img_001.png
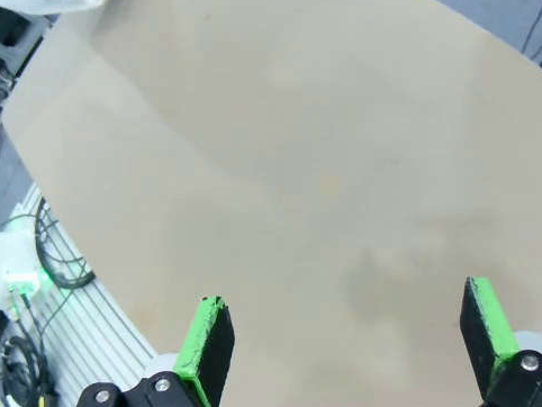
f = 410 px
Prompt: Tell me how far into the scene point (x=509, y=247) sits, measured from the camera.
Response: ~29.7cm

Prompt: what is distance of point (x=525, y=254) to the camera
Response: ~29.0cm

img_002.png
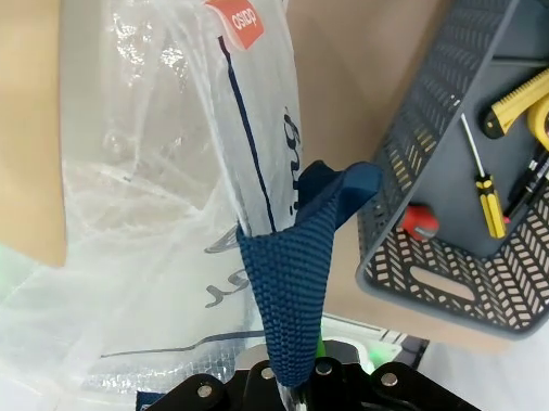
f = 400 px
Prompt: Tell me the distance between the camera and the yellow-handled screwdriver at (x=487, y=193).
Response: ~37.8cm

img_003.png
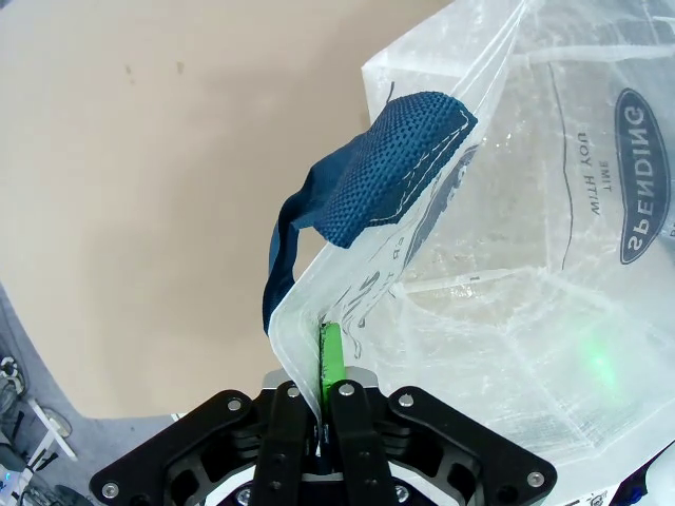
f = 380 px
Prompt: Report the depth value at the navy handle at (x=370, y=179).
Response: ~10.1cm

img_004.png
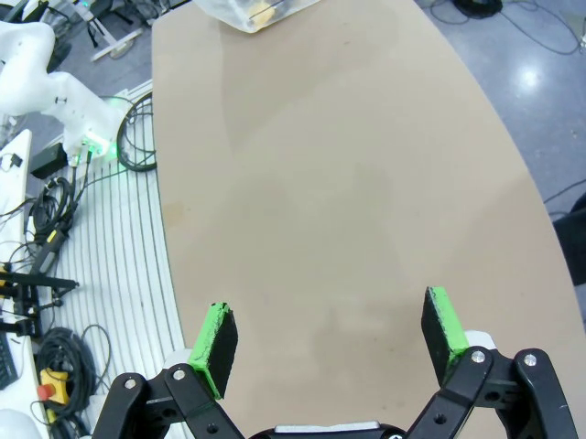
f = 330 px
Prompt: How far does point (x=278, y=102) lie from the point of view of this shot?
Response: ~45.1cm

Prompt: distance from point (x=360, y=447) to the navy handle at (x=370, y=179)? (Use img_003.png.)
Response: ~6.9cm

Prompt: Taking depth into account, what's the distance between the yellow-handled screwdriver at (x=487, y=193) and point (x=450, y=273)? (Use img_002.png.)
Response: ~9.4cm

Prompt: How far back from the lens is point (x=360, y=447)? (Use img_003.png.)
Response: ~8.5cm

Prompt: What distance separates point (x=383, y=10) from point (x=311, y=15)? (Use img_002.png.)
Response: ~6.4cm

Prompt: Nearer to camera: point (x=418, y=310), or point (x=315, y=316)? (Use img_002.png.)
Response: point (x=315, y=316)

